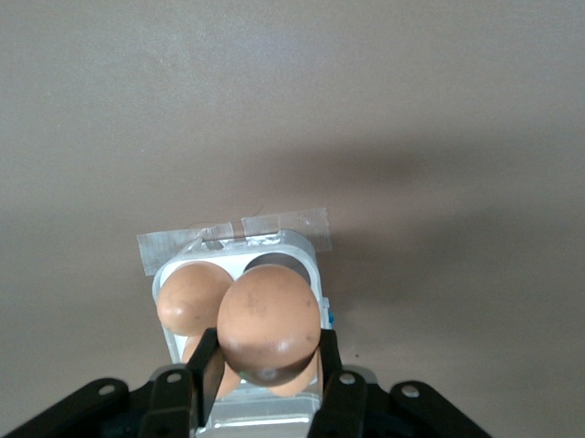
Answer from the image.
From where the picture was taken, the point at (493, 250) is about 23.4cm away.
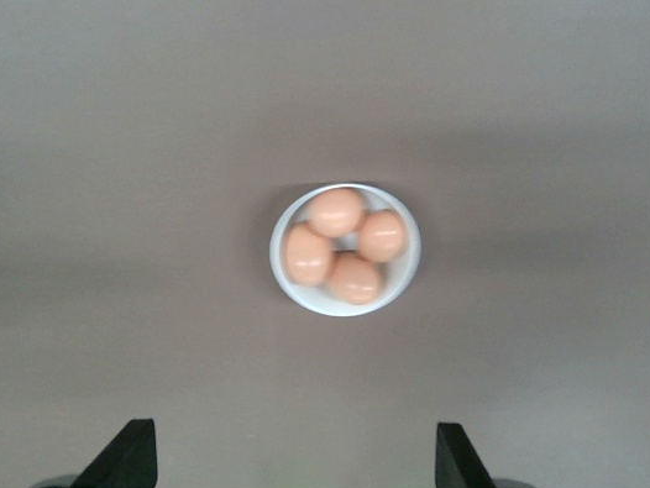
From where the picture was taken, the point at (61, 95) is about 37.7cm away.
